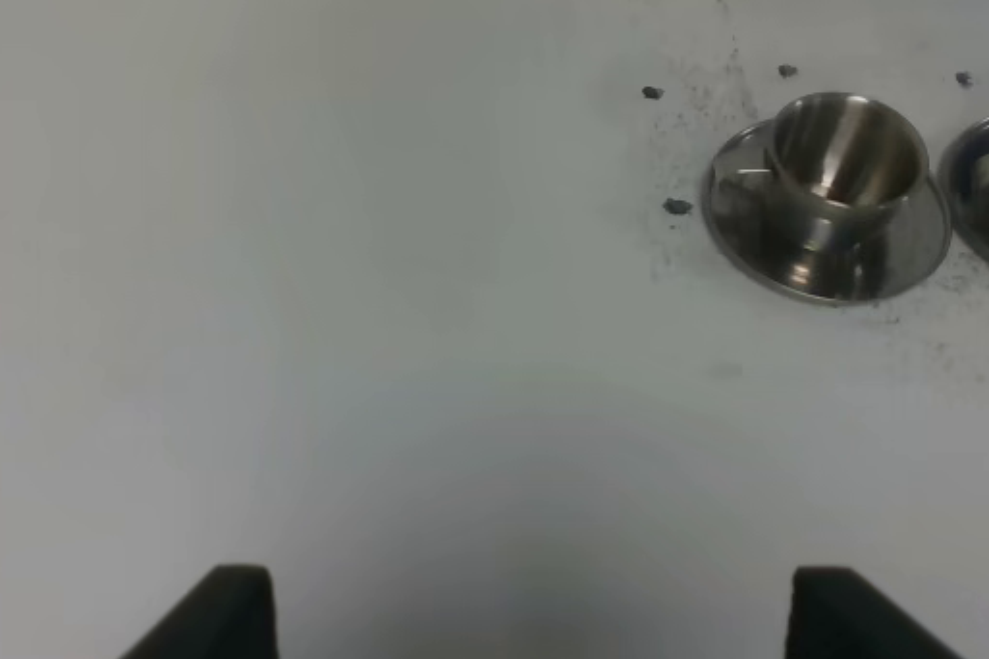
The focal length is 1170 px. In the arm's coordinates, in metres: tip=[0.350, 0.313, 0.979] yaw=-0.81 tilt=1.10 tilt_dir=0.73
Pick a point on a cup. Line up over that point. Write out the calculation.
Cup: at (845, 157)
Going straight down, the gripper lands: below the picture
Error right in the picture ≈ 0.139 m
Error up in the picture ≈ 0.279 m
Picture right, in the arm's axes = (cos(yaw), sin(yaw)) = (cos(-0.81), sin(-0.81)) = (0.689, -0.724)
Picture up, in the arm's axes = (-sin(yaw), cos(yaw)) = (0.724, 0.689)
Move = error right × picture right + error up × picture up = 0.139 × (0.689, -0.724) + 0.279 × (0.724, 0.689) = (0.298, 0.092) m
Target = tip + move = (0.350, 0.313) + (0.298, 0.092) = (0.648, 0.405) m
Length of the move = √(0.298² + 0.092²) = 0.312 m
Lined up before the move (within 0.02 m)? 0.312 ≥ 0.02, so no
